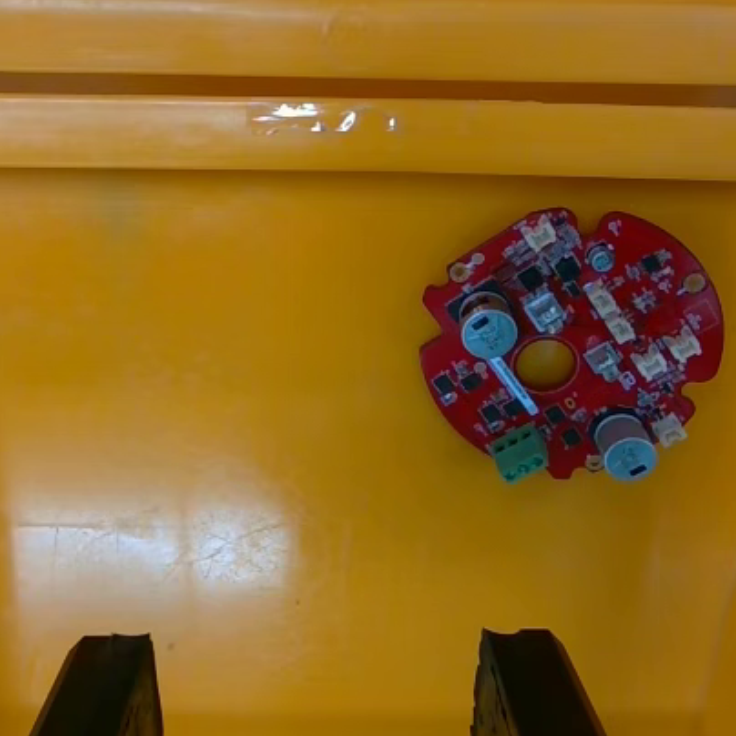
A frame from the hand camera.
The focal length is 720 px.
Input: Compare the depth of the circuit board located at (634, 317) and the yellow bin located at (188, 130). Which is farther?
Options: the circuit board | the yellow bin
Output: the circuit board
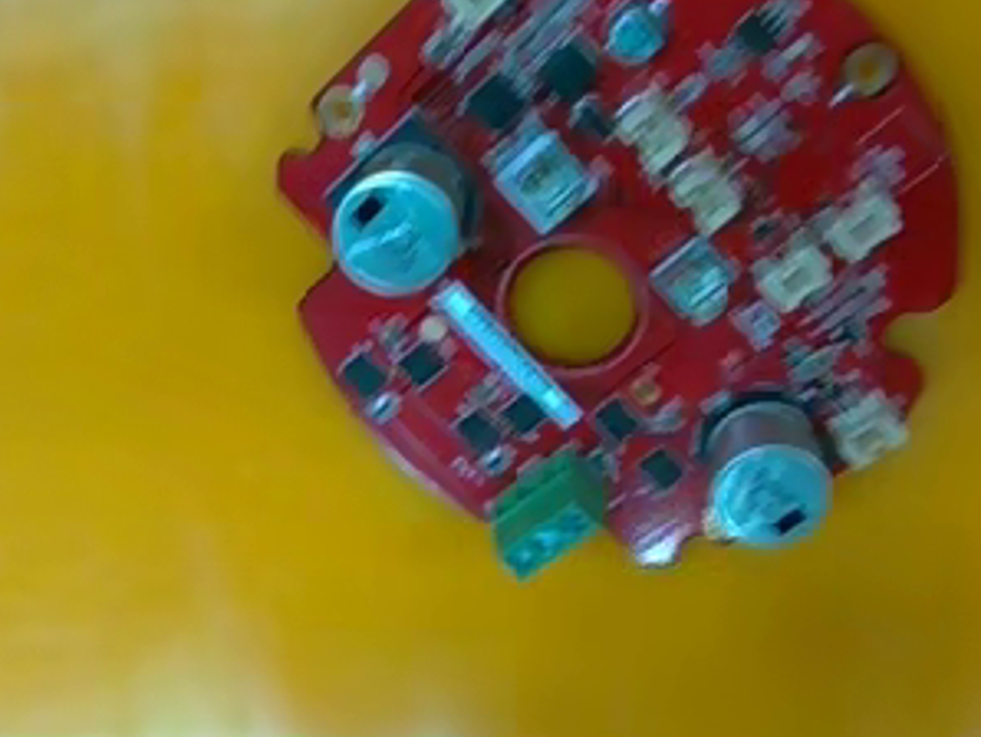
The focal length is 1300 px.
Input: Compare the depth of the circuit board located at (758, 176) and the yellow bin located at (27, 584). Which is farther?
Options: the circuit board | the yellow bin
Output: the yellow bin
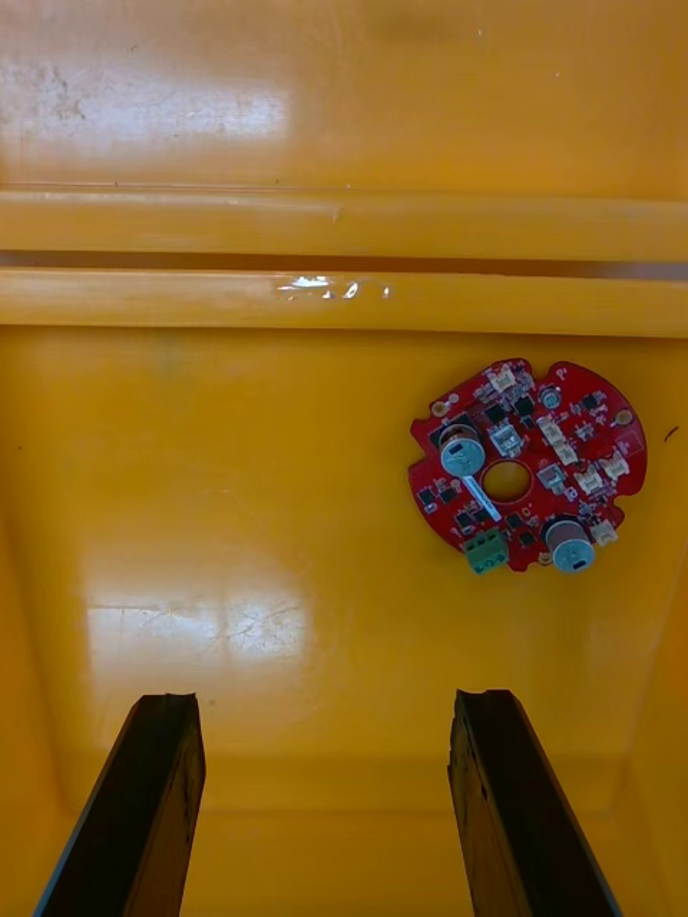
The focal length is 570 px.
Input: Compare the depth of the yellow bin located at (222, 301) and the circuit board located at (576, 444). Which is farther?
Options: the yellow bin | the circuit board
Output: the circuit board
